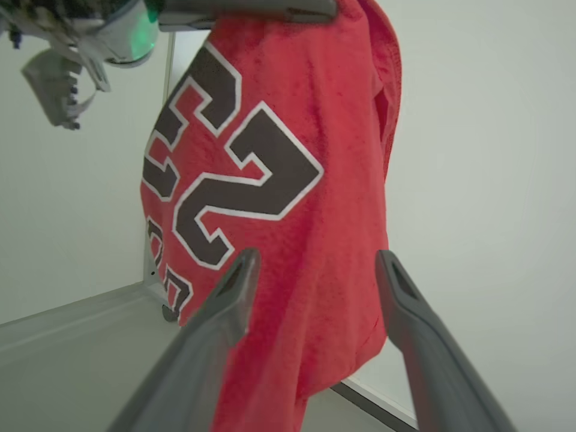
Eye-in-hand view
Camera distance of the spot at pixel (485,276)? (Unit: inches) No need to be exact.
The camera is 20 in from the spot at pixel (485,276).
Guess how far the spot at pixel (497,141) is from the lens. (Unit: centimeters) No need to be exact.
Estimated at 49 cm.
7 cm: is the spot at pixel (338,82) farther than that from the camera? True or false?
True
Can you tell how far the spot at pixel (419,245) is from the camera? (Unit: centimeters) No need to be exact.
60 cm, roughly.
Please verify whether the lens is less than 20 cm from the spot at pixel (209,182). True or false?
True
